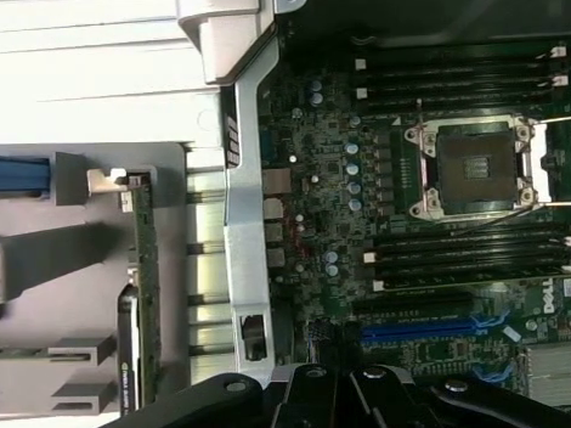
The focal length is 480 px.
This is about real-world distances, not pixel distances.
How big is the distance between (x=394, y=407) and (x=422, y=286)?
25.8cm

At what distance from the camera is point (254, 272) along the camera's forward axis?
0.205 m

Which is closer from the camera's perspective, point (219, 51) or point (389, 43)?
point (219, 51)

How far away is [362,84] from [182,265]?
19.1 centimetres

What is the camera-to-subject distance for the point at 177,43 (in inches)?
14.46

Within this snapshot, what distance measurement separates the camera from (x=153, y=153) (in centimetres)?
36.7

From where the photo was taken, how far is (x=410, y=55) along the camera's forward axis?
0.339 metres

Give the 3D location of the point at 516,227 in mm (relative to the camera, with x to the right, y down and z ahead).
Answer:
(172, 10, 346)

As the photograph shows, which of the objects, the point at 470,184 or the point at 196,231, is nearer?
the point at 470,184

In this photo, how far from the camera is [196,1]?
0.200 m

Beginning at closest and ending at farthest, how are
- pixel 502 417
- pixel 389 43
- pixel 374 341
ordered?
pixel 502 417, pixel 389 43, pixel 374 341

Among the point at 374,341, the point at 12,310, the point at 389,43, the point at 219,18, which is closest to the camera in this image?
the point at 219,18

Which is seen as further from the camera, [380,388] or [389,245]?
[389,245]

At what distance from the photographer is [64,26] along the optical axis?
1.215 feet

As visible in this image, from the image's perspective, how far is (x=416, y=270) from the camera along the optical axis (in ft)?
1.144

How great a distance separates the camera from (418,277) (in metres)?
0.344

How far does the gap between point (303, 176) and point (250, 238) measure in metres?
0.153

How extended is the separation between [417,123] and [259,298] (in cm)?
20.3

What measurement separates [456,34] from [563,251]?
175 millimetres

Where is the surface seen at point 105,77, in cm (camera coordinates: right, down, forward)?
(-13.9, -10.6, 37.1)

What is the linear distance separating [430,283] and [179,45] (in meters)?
0.260

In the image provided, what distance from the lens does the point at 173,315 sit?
37.4 centimetres

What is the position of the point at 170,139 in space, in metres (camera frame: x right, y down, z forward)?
(-0.088, -0.058, 0.372)
